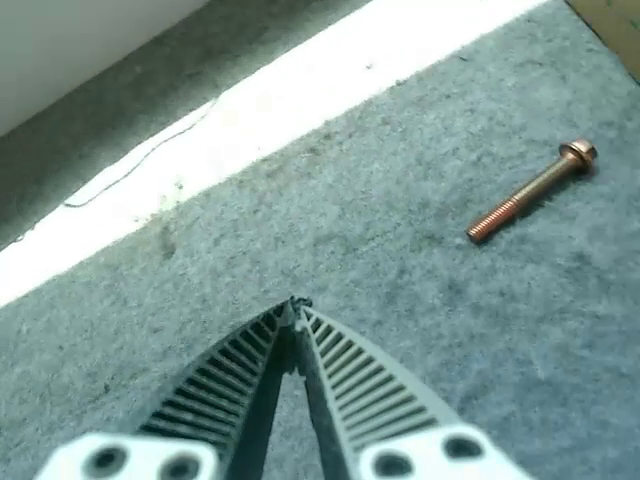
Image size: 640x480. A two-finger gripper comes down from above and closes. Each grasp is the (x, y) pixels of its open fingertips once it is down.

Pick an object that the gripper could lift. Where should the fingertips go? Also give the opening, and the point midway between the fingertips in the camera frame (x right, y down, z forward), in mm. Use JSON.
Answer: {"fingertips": [[503, 163], [580, 211]], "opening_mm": 47, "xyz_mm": [116, -28, 239]}

